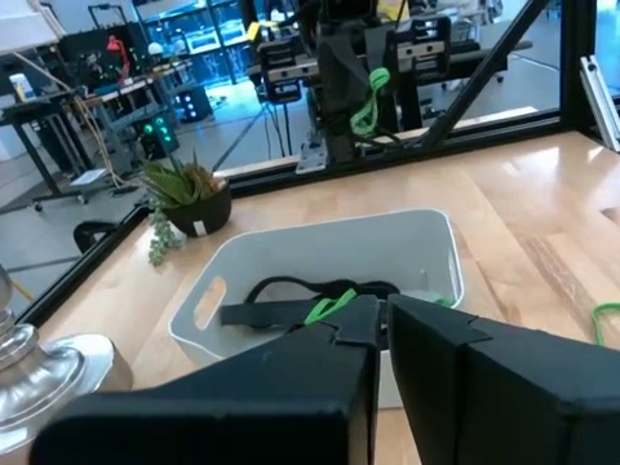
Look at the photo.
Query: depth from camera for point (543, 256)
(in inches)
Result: Roughly 14.7 in from the viewpoint.
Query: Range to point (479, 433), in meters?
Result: I'd say 0.061 m.
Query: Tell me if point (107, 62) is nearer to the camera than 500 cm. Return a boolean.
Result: true
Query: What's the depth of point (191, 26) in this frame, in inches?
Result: 167.2 in, roughly.
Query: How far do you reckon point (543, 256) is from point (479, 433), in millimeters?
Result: About 366 mm, straight-line.
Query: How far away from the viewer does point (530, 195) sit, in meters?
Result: Roughly 0.474 m.
